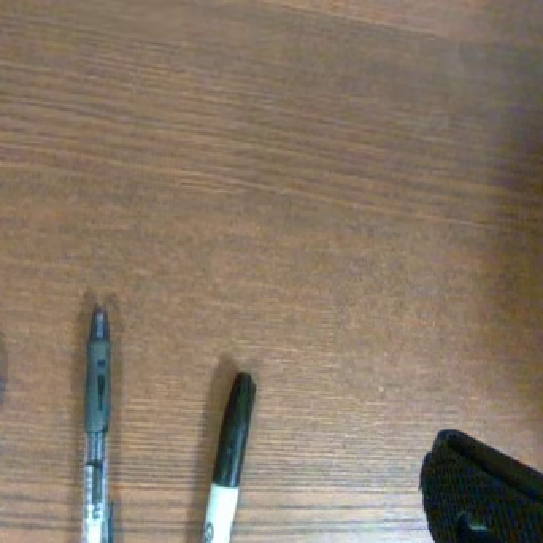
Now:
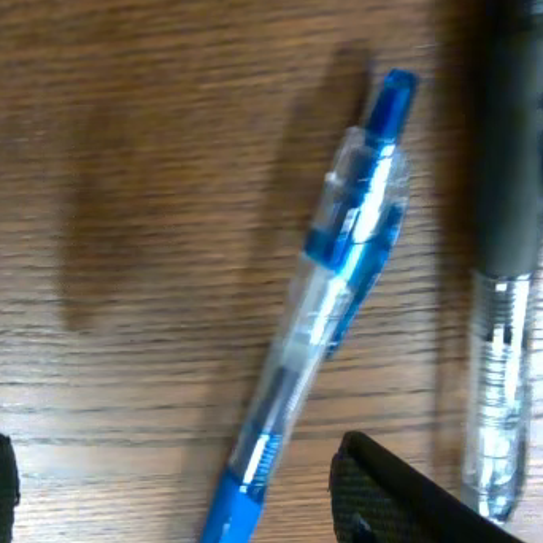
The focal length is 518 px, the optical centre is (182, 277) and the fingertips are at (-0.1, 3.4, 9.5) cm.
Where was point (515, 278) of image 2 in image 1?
[96, 433]
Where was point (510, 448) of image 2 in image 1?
[98, 532]
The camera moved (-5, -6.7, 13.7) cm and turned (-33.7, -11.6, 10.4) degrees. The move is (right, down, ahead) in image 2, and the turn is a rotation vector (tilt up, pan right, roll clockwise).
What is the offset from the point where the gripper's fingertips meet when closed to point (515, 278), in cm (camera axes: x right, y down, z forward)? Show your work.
Same point in image 1: (96, 433)
Lens distortion: small
Corrected for the turn = (96, 433) rotated by (33.7, 11.6, -10.4) degrees = (205, 123)
Shift in x = 205 - 515 = -310 px
Pixels from centre = 205 - 182 = 23 px
Depth = (focal length * move right - pixels from centre * move ahead) / shift = (518 * (-5) - 23 * 13.7) / (-310) = (-2590 - 315.1) / (-310) = -2905.1 / (-310) = 9.4 cm
Right of the camera = (x - centre x) * depth / focal length = (515 - 182) * 9.4 / 518 = 6.0 cm
Down from the camera = (y - centre y) * depth / focal length = (278 - 277) * 9.4 / 518 = 0.0 cm
From the fingertips = (right, down, depth) - fingertips = (6.0, 0.0, 9.4) - (-0.1, 3.4, 9.5) = (6.1, -3.4, -0.1) cm
Would the fingertips close on that exact spot? no
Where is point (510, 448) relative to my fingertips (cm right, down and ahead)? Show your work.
Same point in image 1: (98, 532)
Lens distortion: small
Corrected for the turn = (98, 532) rotated by (33.7, 11.6, -10.4) degrees = (225, 209)
Shift in x = 225 - 510 = -285 px
Pixels from centre = 225 - 182 = 43 px
Depth = (focal length * move right - pixels from centre * move ahead) / shift = (518 * (-5) - 43 * 13.7) / (-285) = (-2590 - 589.1) / (-285) = -3179.1 / (-285) = 11.2 cm
Right of the camera = (x - centre x) * depth / focal length = (510 - 182) * 11.2 / 518 = 7.1 cm
Down from the camera = (y - centre y) * depth / focal length = (448 - 277) * 11.2 / 518 = 3.7 cm
From the fingertips = (right, down, depth) - fingertips = (7.1, 3.7, 11.2) - (-0.1, 3.4, 9.5) = (7.2, 0.3, 1.7) cm
Would the fingertips close on that exact spot? no
